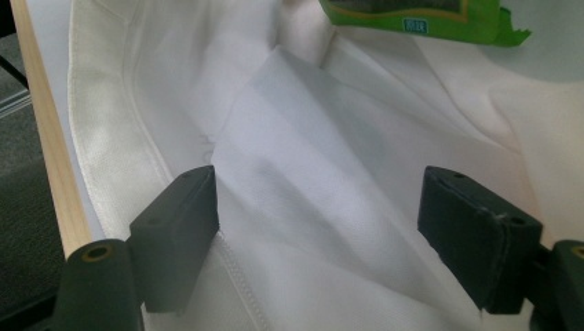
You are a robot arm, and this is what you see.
Q1. In this picture, how far from the camera is the point at (540, 134)? No need to be exact. Use a full sentence.
A1. The image puts the point at (540, 134) at a depth of 14 centimeters.

Q2. is the point at (311, 44) nearer to camera compared to the point at (285, 149)
Write 1 for yes and 0 for no.
A2. 0

Q3. Please verify whether the lens is less than 20 centimeters from the point at (316, 101). Write 1 for yes and 0 for no.
A3. 1

Q4. Range to the point at (418, 108)? No need to be exact. Tell me briefly.
A4. The camera depth at the point at (418, 108) is 18 centimeters.

